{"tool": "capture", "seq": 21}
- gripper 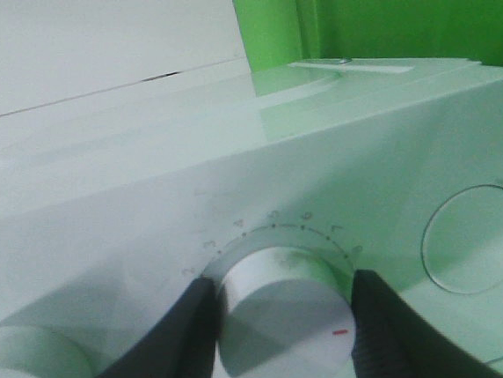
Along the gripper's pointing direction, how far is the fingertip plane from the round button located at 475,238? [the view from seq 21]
~1.4 centimetres
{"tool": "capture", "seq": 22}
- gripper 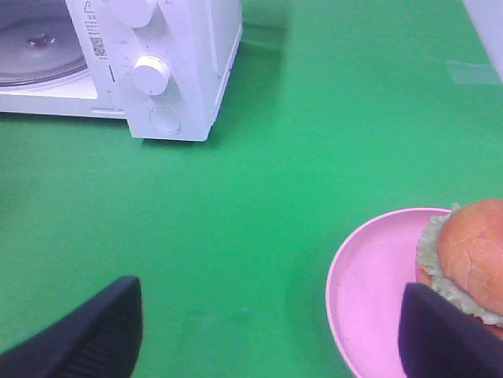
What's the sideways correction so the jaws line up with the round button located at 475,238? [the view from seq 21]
right 5.9 centimetres
